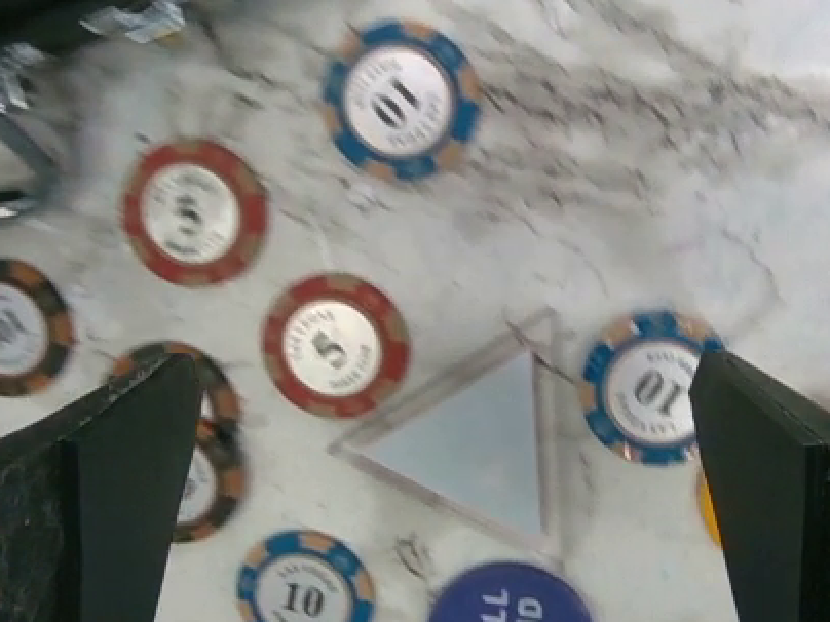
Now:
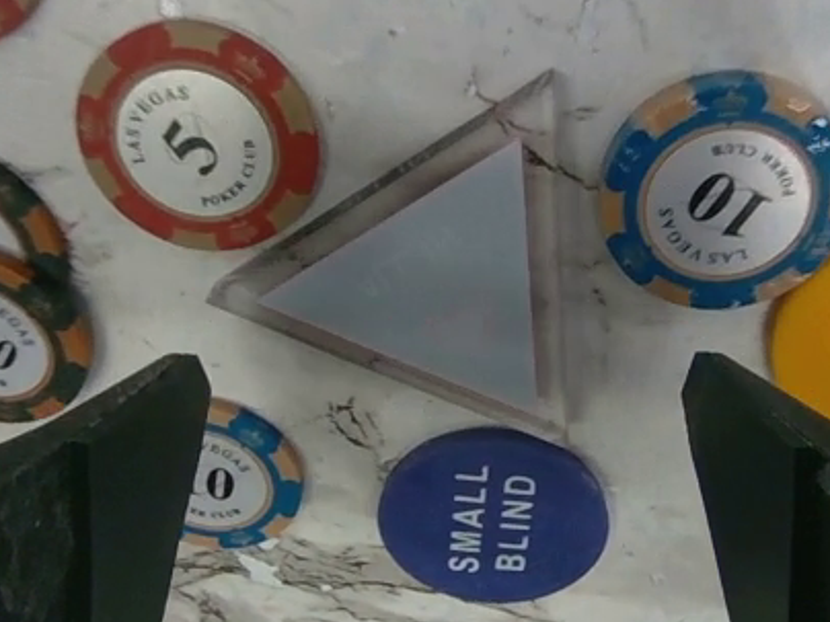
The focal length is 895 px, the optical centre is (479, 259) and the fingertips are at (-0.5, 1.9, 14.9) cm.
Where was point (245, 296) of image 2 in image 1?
[351, 450]
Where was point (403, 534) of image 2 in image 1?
out of view
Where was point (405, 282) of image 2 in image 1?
[456, 441]
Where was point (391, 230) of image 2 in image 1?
[448, 407]
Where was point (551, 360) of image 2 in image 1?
[552, 503]
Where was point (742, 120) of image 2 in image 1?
[664, 339]
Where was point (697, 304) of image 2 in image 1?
[646, 463]
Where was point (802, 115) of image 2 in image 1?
[702, 338]
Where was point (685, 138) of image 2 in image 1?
[630, 349]
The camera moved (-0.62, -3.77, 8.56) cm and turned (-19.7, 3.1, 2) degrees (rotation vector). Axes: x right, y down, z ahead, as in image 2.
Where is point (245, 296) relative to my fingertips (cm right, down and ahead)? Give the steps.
In image 1: (351, 450)
Lens distortion: small
Without the rotation = (351, 450) rotated by (19.7, -3.1, -2) degrees = (304, 144)
Parallax in y = 144 − 296 = -152 px
Pixels from centre = 144 − 259 = -115 px
Depth = (focal length × move down − pixels from centre × move ahead) / parallax = (895 × (-3.77) − (-115) × 8.56) / (-152) = (-3374.15 − (-984.4)) / (-152) = -2389.75 / (-152) = 15.7 cm
Right of the camera = (x − centre x) × depth / focal length = (245 − 479) × 15.7 / 895 = -4.1 cm
Down from the camera = (y − centre y) × depth / focal length = (296 − 259) × 15.7 / 895 = 0.6 cm
From the fingertips = (right, down, depth) − fingertips = (-4.1, 0.6, 15.7) − (-0.5, 1.9, 14.9) = (-3.6, -1.3, 0.8) cm
Between the fingers? maybe
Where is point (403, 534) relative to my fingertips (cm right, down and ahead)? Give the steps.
In image 1: out of view, so can't triangulate
Depth ≈ 18.7 cm
Right of the camera = (x − centre x) × depth / focal length = (403 − 479) × 18.7 / 895 = -1.6 cm
Down from the camera = (y − centre y) × depth / focal length = (534 − 259) × 18.7 / 895 = 5.7 cm
From the fingertips = (right, down, depth) − fingertips = (-1.6, 5.7, 18.7) − (-0.5, 1.9, 14.9) = (-1.1, 3.8, 3.8) cm
Between the fingers? no
